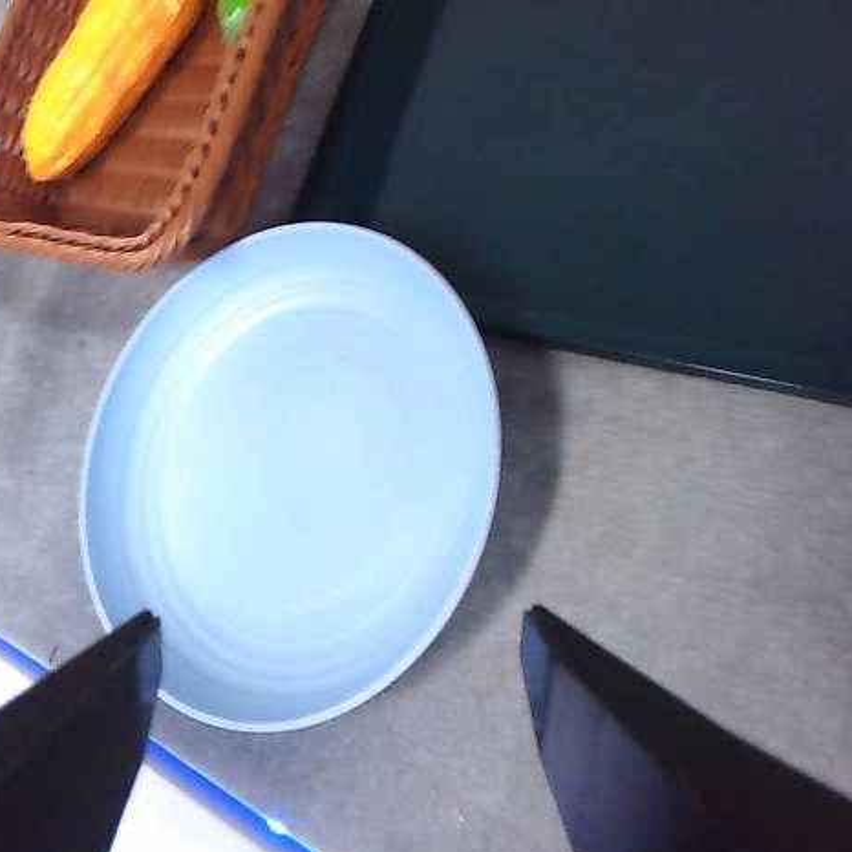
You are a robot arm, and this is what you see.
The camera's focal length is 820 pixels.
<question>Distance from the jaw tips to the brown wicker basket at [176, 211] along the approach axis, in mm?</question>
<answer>245 millimeters</answer>
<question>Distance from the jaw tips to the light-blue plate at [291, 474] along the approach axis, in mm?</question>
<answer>213 millimeters</answer>
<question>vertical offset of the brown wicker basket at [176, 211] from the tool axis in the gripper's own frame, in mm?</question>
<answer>36 millimeters up</answer>
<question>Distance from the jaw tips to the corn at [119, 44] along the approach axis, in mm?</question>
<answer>356 millimeters</answer>
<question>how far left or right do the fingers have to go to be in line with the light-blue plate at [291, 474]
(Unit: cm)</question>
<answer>2.1 centimeters left</answer>
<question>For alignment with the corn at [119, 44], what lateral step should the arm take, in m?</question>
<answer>0.111 meters left</answer>
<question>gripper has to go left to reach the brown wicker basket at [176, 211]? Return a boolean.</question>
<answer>true</answer>
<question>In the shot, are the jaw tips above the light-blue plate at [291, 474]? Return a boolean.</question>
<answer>false</answer>
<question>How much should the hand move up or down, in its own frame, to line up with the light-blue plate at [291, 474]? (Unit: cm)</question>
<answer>6.8 centimeters down</answer>
